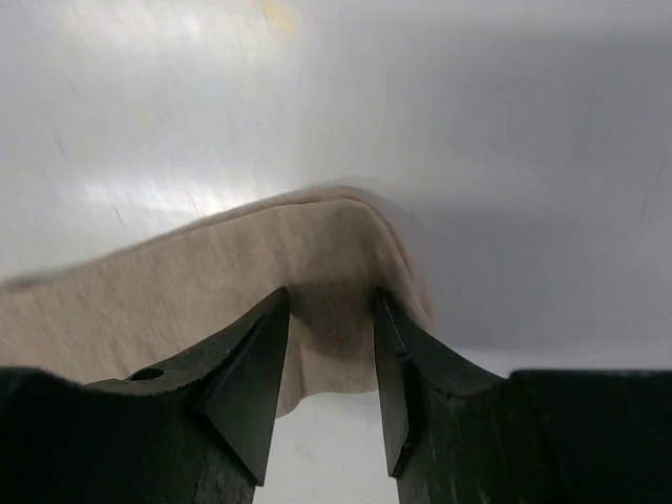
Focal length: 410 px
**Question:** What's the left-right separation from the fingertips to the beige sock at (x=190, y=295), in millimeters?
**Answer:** Left by 54 mm.

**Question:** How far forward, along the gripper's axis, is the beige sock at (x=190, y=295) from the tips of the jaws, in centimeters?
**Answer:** 0.6 cm.

